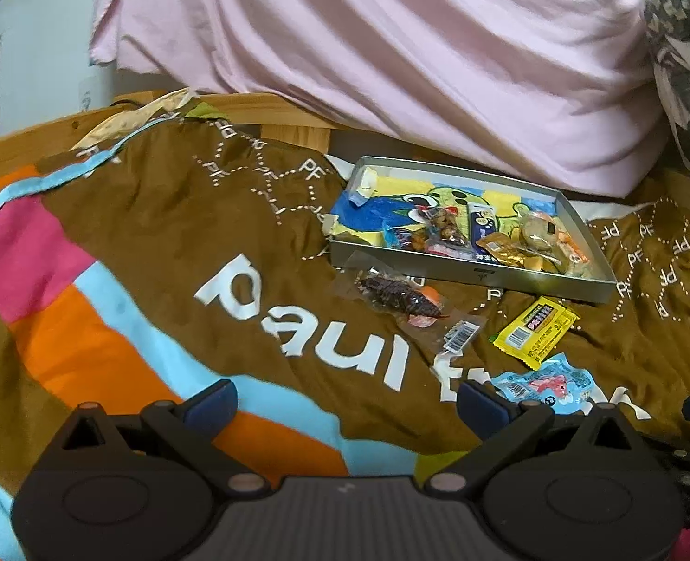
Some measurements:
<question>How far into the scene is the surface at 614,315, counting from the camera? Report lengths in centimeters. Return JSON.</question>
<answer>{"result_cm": 31.1}</answer>
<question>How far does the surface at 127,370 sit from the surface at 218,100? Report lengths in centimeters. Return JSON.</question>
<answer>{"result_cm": 51.1}</answer>
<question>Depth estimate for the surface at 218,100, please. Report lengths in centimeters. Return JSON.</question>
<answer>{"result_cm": 51.4}</answer>
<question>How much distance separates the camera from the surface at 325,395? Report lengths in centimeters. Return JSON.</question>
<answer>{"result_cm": 20.9}</answer>
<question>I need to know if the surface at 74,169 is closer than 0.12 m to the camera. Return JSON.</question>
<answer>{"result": false}</answer>
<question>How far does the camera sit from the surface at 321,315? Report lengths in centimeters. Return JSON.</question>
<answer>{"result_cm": 28.4}</answer>
